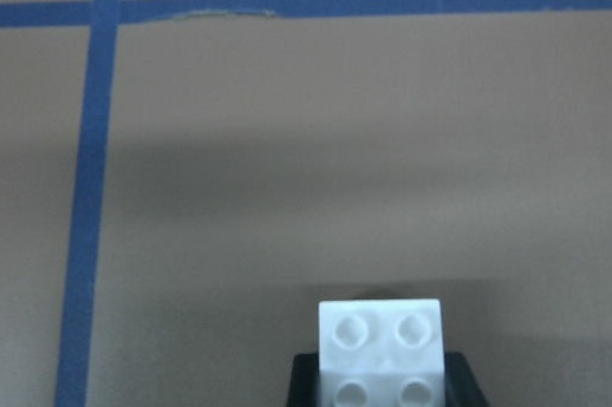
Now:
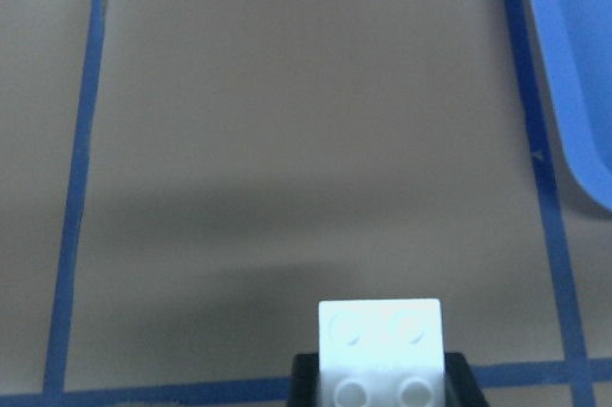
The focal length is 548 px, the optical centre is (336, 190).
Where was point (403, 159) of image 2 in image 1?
out of view
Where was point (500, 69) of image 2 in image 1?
out of view
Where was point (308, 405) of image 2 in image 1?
on the gripper
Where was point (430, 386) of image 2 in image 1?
moved
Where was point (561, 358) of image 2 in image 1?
out of view
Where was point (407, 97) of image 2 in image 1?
out of view
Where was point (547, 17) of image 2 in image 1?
out of view
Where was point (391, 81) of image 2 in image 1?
out of view
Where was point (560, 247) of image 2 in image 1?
out of view
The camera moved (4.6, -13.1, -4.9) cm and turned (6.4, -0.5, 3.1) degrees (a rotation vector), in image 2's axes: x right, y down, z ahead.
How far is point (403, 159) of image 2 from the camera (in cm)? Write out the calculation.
In image 1: out of view, so can't triangulate
Depth by eye ~ 28.0 cm
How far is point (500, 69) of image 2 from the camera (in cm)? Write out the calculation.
In image 1: out of view, so can't triangulate
Depth by eye ~ 29.3 cm
